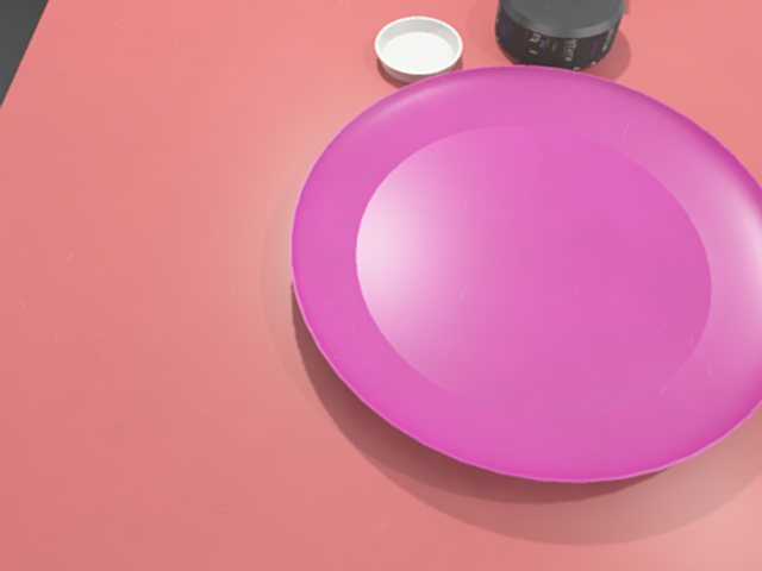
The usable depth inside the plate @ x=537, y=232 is 1.9 centimetres.
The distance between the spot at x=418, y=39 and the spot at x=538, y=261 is 20.2 centimetres.
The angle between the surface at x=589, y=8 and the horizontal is 0 degrees.
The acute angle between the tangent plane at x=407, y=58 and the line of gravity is 90 degrees.
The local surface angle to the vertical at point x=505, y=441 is 67 degrees.
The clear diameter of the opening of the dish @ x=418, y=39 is 5.7 centimetres.
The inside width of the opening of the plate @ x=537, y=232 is 26.6 centimetres.
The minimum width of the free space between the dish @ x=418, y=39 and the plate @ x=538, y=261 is 1.8 centimetres.
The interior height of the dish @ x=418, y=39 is 0.9 centimetres.
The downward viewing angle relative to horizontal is 59 degrees.
